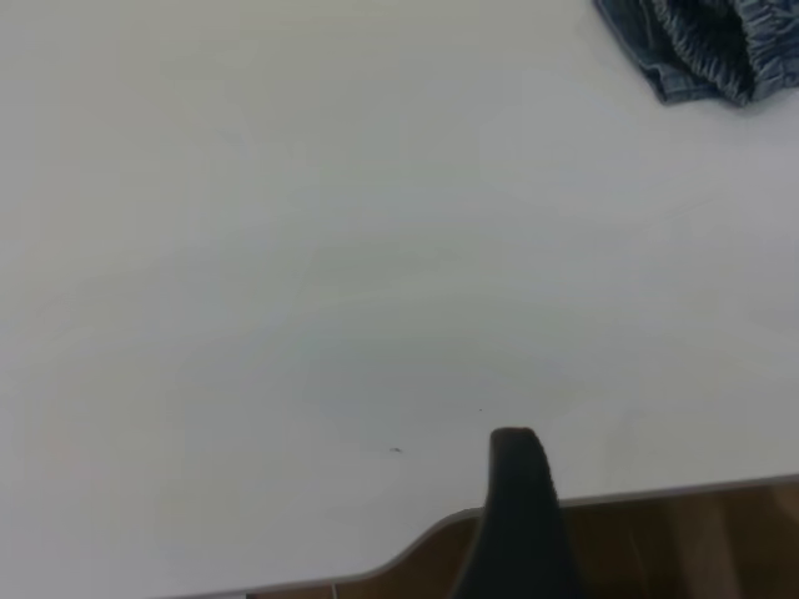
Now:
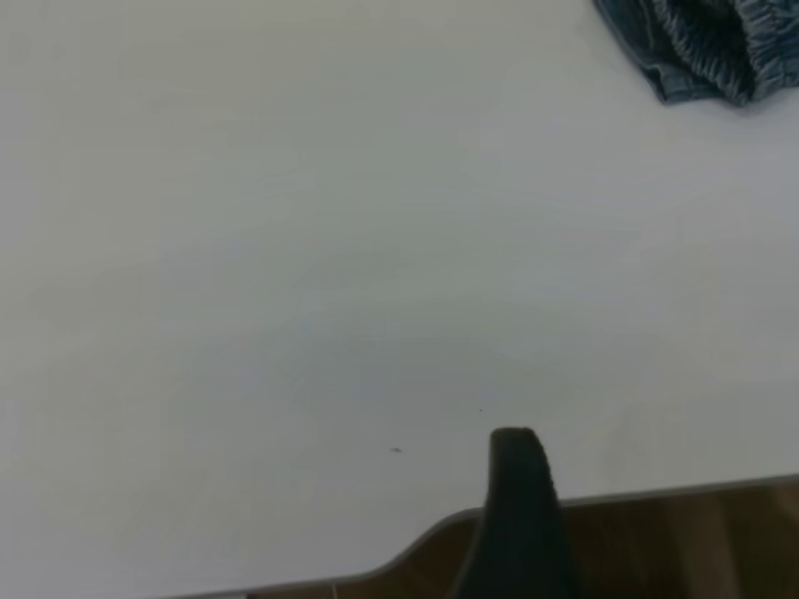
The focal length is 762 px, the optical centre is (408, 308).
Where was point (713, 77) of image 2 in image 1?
[713, 78]
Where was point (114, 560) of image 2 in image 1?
[112, 561]
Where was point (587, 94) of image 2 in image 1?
[587, 94]
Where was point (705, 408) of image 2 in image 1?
[706, 409]
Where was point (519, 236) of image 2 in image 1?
[519, 236]
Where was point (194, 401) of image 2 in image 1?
[193, 401]
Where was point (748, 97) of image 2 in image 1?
[748, 98]
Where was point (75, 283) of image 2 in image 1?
[75, 284]
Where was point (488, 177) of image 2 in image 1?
[488, 178]
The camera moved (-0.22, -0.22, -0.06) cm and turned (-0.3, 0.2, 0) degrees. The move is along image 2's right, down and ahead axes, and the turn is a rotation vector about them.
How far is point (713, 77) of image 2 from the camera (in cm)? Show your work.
Same point in image 1: (713, 78)
Lens distortion: small
With the camera's turn undone = (713, 78) rotated by (0.3, -0.2, 0) degrees = (710, 74)
Shift in x = 710 - 713 = -3 px, too small to triangulate
Depth ≈ 45.8 cm
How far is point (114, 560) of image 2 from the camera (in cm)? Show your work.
Same point in image 1: (112, 561)
Lens distortion: small
With the camera's turn undone = (112, 561) rotated by (0.3, -0.2, 0) degrees = (109, 557)
Shift in x = 109 - 114 = -5 px, too small to triangulate
Depth ≈ 40.2 cm
